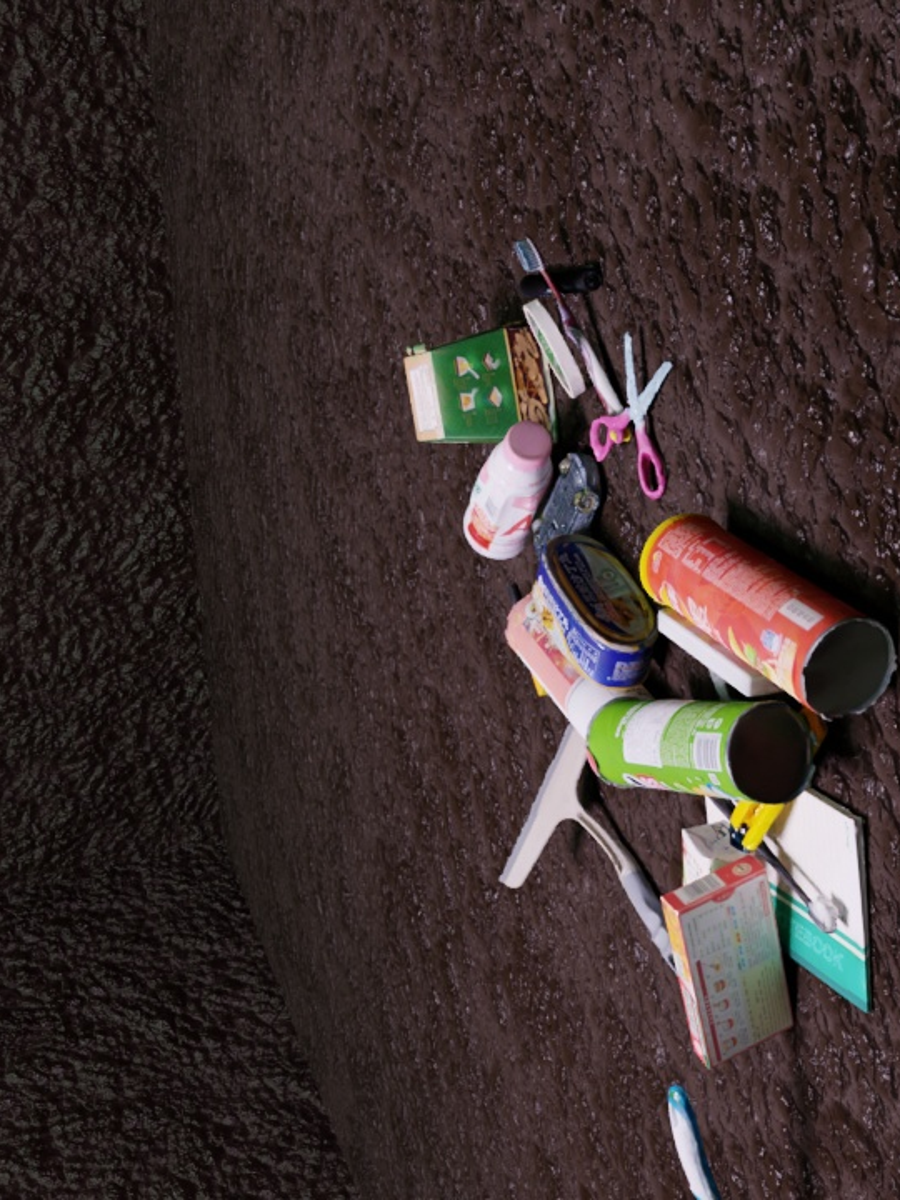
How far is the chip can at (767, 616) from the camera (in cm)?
102.1
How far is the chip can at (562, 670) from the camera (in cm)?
132.4
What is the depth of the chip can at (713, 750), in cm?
109.5
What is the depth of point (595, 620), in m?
1.25
